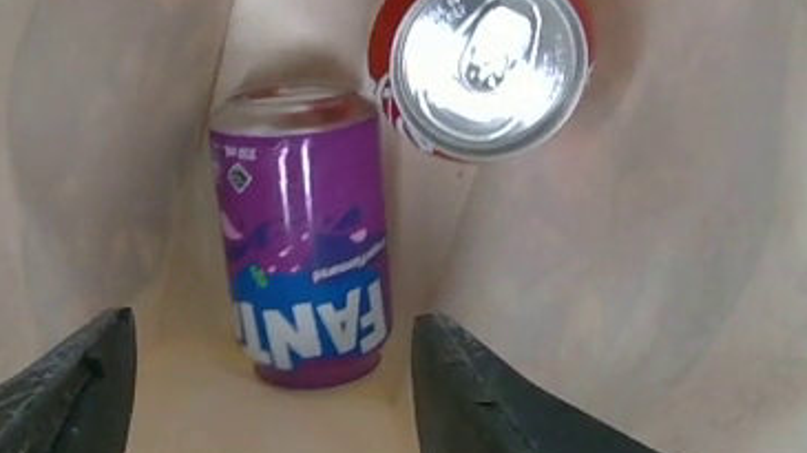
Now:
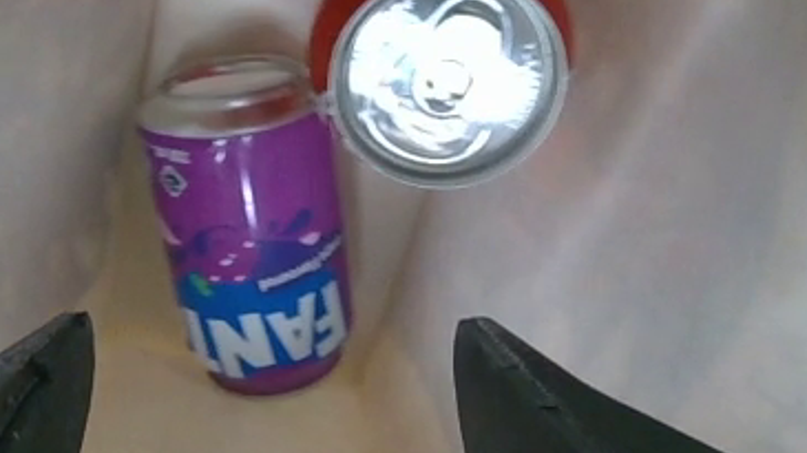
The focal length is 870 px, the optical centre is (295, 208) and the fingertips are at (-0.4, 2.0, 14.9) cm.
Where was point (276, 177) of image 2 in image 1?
[332, 176]
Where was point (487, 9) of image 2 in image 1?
[522, 3]
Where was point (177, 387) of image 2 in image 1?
[229, 379]
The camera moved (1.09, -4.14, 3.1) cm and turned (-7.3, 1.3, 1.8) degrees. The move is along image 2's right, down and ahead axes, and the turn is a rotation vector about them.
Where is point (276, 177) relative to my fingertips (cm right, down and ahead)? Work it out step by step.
Same point in image 1: (332, 176)
Lens distortion: small
With the camera's turn undone = (332, 176) rotated by (7.3, -1.3, -1.8) degrees = (310, 63)
Parallax in y = 63 − 177 = -114 px
Pixels from centre = 63 − 208 = -145 px
Depth = (focal length × move down − pixels from centre × move ahead) / parallax = (870 × (-4.14) − (-145) × 3.1) / (-114) = (-3601.8 − (-449.5)) / (-114) = -3152.3 / (-114) = 27.7 cm
Right of the camera = (x − centre x) × depth / focal length = (276 − 295) × 27.7 / 870 = -0.6 cm
Down from the camera = (y − centre y) × depth / focal length = (177 − 208) × 27.7 / 870 = -1.0 cm
From the fingertips = (right, down, depth) − fingertips = (-0.6, -1.0, 27.7) − (-0.4, 2.0, 14.9) = (-0.2, -3.0, 12.8) cm
Between the fingers? no
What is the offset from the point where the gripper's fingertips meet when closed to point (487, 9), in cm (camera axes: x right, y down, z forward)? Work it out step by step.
Same point in image 1: (522, 3)
Lens distortion: small
With the camera's turn undone = (522, 3) rotated by (7.3, -1.3, -1.8) degrees = (501, -124)
Parallax in y = -124 − 9 = -133 px
Pixels from centre = -124 − 208 = -332 px
Depth = (focal length × move down − pixels from centre × move ahead) / parallax = (870 × (-4.14) − (-332) × 3.1) / (-133) = (-3601.8 − (-1029.2)) / (-133) = -2572.6 / (-133) = 19.3 cm
Right of the camera = (x − centre x) × depth / focal length = (487 − 295) × 19.3 / 870 = 4.3 cm
Down from the camera = (y − centre y) × depth / focal length = (9 − 208) × 19.3 / 870 = -4.4 cm
From the fingertips = (right, down, depth) − fingertips = (4.3, -4.4, 19.3) − (-0.4, 2.0, 14.9) = (4.7, -6.4, 4.4) cm
Between the fingers? no
